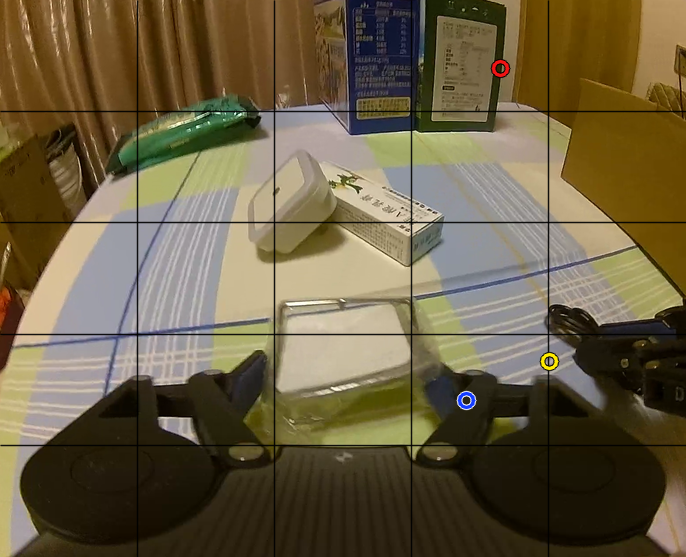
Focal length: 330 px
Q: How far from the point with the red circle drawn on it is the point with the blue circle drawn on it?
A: 17.5 inches
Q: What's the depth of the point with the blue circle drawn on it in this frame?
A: 3.2 inches
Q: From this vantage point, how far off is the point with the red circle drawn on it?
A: 13.4 inches
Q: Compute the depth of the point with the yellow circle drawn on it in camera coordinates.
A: 6.1 inches
